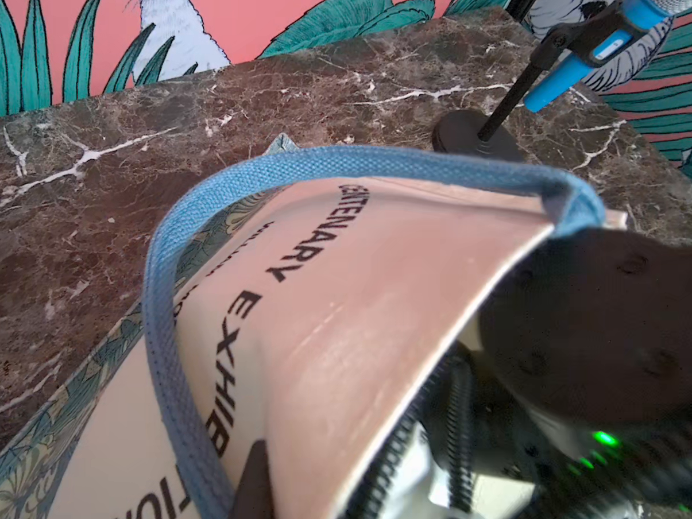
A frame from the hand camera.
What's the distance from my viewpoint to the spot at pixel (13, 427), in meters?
0.268 meters
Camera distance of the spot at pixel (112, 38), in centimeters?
39.0 centimeters
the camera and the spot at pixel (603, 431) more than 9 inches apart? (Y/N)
N
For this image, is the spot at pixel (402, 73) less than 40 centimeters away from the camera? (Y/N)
N
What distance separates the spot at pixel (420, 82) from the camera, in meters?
0.595 meters
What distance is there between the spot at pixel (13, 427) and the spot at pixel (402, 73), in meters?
0.609 meters
